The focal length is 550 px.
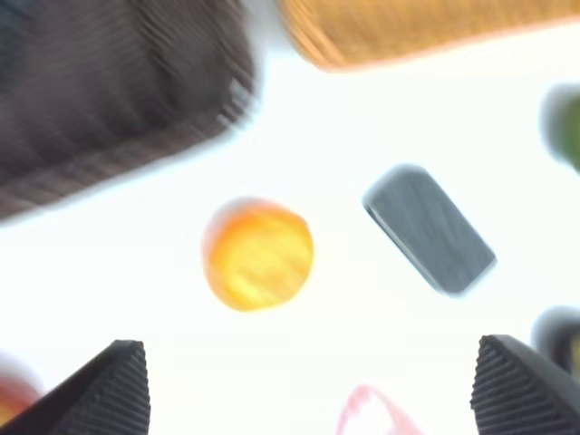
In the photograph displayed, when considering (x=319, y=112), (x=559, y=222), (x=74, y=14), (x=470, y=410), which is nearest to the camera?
(x=470, y=410)

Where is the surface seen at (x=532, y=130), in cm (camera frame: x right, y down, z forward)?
(18.5, -7.1, 43.3)

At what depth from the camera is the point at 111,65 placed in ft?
1.027

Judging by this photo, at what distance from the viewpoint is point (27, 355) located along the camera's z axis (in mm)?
330

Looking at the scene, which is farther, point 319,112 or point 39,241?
point 319,112

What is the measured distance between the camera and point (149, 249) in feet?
1.136

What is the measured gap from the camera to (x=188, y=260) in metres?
0.354

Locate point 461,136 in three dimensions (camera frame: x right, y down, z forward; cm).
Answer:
(12.4, -6.4, 41.3)

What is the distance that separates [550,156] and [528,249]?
7.6 centimetres

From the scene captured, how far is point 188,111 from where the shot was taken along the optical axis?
32.1 cm

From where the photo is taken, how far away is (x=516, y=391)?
9.7 centimetres

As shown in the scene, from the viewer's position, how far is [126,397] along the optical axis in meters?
0.102

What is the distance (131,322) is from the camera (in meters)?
0.346

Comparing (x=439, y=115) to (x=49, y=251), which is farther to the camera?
(x=439, y=115)

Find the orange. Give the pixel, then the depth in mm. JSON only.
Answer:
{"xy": [258, 255], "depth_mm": 332}

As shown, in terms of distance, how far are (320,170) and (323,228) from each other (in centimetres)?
4.1

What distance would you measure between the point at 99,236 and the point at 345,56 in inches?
7.14

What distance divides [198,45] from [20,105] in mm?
103
